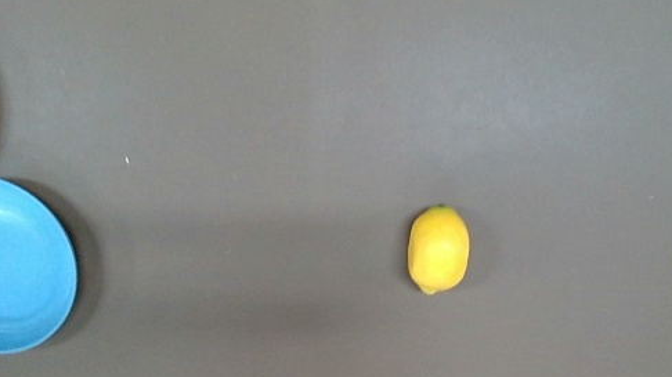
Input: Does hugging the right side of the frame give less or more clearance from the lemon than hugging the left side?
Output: less
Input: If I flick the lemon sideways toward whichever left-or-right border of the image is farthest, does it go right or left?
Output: left
